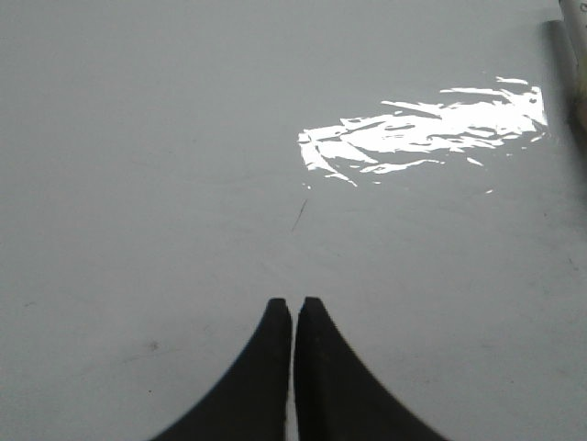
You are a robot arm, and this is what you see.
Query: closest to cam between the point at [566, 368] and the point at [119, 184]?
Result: the point at [566, 368]
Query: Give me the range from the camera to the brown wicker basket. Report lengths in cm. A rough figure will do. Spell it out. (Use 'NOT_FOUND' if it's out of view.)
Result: NOT_FOUND
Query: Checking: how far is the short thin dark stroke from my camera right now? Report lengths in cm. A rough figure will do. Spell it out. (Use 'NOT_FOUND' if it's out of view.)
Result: twenty-one centimetres
